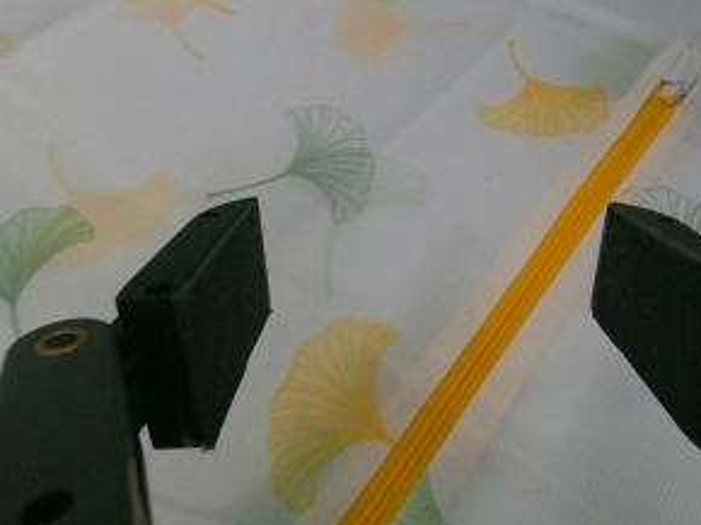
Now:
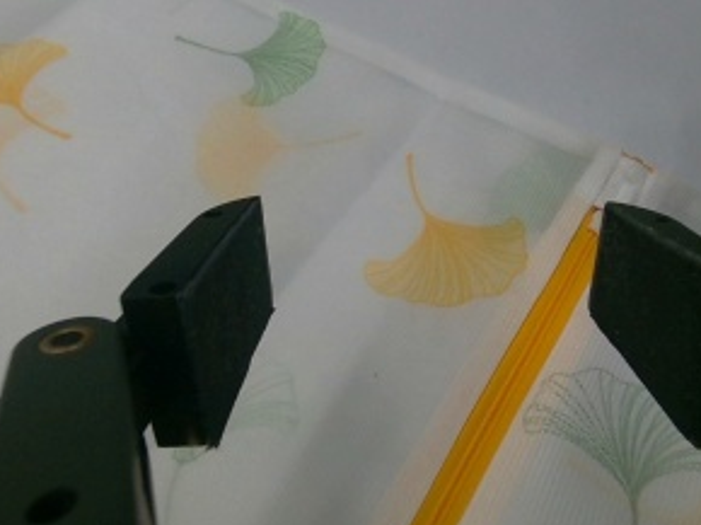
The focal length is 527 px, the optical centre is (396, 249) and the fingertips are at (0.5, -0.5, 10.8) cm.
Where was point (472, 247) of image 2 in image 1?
[564, 101]
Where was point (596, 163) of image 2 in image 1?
[666, 53]
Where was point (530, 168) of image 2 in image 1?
[611, 53]
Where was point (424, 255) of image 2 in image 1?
[526, 103]
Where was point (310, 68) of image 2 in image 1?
out of view
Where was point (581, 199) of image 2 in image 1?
[652, 75]
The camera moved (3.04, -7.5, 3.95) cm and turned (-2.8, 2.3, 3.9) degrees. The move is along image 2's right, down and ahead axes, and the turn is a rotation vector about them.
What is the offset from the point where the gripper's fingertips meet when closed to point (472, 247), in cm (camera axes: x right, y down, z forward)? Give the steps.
In image 1: (564, 101)
Lens distortion: small
Without the rotation = (564, 101) rotated by (2.8, -2.3, -3.9) degrees = (532, 64)
Disparity in y = 64 − 247 = -183 px
Pixels from centre = 64 − 249 = -185 px
Depth = (focal length × move down − pixels from centre × move ahead) / disparity = (527 × (-7.5) − (-185) × 3.95) / (-183) = (-3952.5 − (-730.75)) / (-183) = -3221.75 / (-183) = 17.6 cm
Right of the camera = (x − centre x) × depth / focal length = (472 − 396) × 17.6 / 527 = 2.5 cm
Down from the camera = (y − centre y) × depth / focal length = (247 − 249) × 17.6 / 527 = -0.1 cm
Offset = (right, down, depth) − fingertips = (2.5, -0.1, 17.6) − (0.5, -0.5, 10.8) = (2.0, 0.4, 6.8) cm
Is that point where the fingertips would close? no
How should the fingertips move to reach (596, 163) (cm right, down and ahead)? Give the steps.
In image 1: (666, 53)
Lens distortion: small
Without the rotation = (666, 53) rotated by (2.8, -2.3, -3.9) degrees = (630, 10)
Disparity in y = 10 − 163 = -153 px
Pixels from centre = 10 − 249 = -239 px
Depth = (focal length × move down − pixels from centre × move ahead) / disparity = (527 × (-7.5) − (-239) × 3.95) / (-153) = (-3952.5 − (-944.05)) / (-153) = -3008.45 / (-153) = 19.7 cm
Right of the camera = (x − centre x) × depth / focal length = (596 − 396) × 19.7 / 527 = 7.5 cm
Down from the camera = (y − centre y) × depth / focal length = (163 − 249) × 19.7 / 527 = -3.2 cm
Offset = (right, down, depth) − fingertips = (7.5, -3.2, 19.7) − (0.5, -0.5, 10.8) = (7.0, -2.7, 8.9) cm
Is that point where the fingertips would close? no
